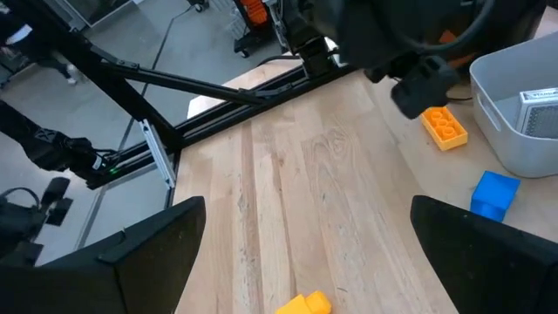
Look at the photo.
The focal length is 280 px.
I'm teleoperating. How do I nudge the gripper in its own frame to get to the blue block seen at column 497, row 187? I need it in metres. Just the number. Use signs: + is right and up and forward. [+0.216, -0.074, +0.166]
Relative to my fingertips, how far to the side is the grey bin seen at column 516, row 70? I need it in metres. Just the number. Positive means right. +0.283
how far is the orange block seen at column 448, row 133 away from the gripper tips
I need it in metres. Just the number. 0.343
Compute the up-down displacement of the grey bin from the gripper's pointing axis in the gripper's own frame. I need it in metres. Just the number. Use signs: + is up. +0.037
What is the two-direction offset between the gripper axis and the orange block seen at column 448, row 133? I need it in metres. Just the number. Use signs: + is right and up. [+0.213, -0.044]
